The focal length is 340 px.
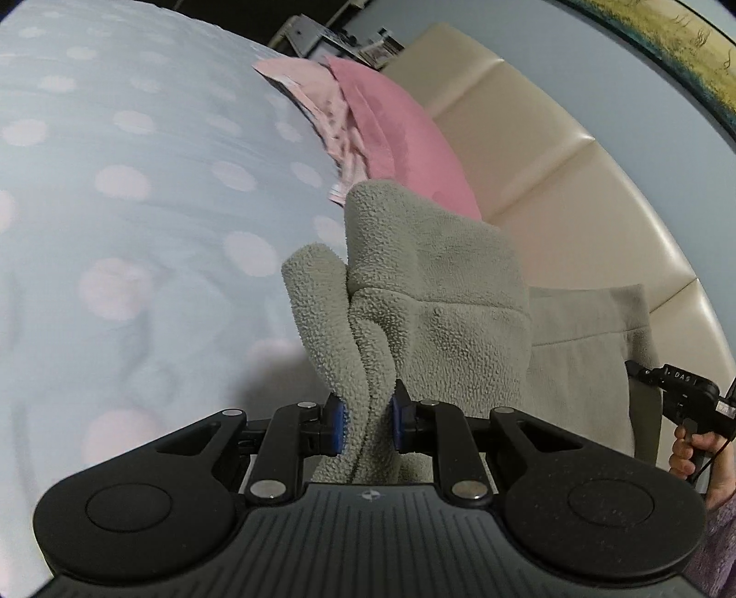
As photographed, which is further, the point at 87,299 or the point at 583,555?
the point at 87,299

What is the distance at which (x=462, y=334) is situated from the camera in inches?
6.29

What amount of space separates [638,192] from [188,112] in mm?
1045

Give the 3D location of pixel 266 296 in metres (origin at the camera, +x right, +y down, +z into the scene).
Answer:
(-0.117, -0.011, 0.377)

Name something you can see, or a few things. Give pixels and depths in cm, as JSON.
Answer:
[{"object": "grey-green fleece garment", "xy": [432, 295], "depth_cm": 16.1}]

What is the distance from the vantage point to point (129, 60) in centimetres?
40.7

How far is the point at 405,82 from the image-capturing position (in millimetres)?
1172

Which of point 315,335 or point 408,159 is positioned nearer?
point 315,335

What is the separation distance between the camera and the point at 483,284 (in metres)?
0.172

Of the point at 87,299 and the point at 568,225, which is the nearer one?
the point at 87,299

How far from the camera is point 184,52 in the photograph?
55.6cm

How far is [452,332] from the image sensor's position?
0.159 m

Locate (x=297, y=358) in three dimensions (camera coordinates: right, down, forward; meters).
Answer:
(-0.077, 0.055, 0.361)

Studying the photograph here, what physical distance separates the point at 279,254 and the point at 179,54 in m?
0.623

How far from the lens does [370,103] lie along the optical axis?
72.3 centimetres

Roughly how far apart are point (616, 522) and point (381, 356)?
0.106 metres

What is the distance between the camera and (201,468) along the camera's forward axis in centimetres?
6.2

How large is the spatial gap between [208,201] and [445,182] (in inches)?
18.95
